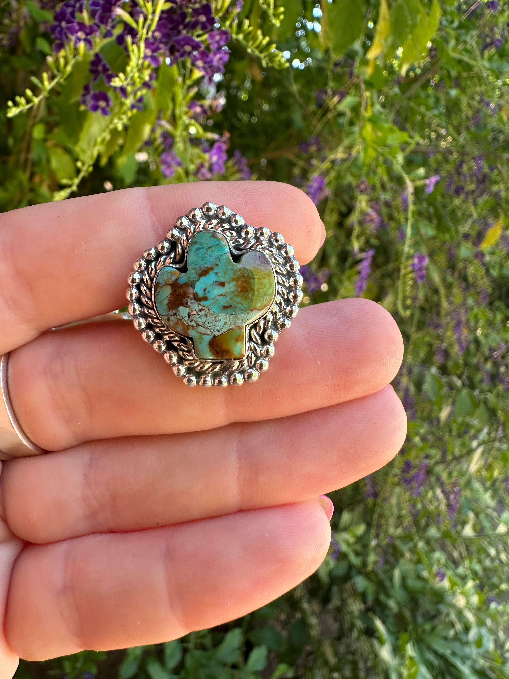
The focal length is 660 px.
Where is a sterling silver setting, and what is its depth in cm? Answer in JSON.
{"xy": [254, 331], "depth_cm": 11.1}
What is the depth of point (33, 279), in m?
0.112
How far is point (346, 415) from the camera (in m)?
0.113
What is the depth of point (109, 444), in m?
0.122
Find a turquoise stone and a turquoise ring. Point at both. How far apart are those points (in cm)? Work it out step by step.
Turquoise stone: pixel (215, 296), depth: about 10.7 cm
Turquoise ring: pixel (215, 296), depth: about 10.7 cm
Offset in the image plane: about 0.0 cm
Depth offset = 10.7 - 10.7 = 0.0 cm
Total distance = sqrt(offset in the image plane^2 + depth offset^2) = sqrt(0.0^2 + 0.0^2) = 0.0 cm
